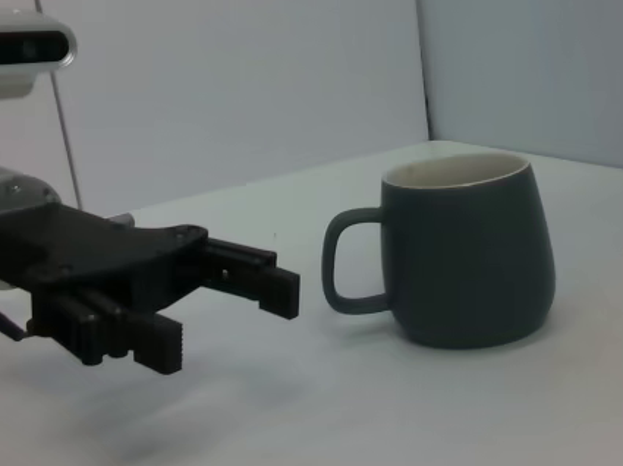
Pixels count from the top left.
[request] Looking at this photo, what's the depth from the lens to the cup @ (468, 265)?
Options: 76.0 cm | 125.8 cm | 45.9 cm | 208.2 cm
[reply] 45.9 cm
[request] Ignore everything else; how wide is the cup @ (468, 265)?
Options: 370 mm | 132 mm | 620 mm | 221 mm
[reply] 132 mm
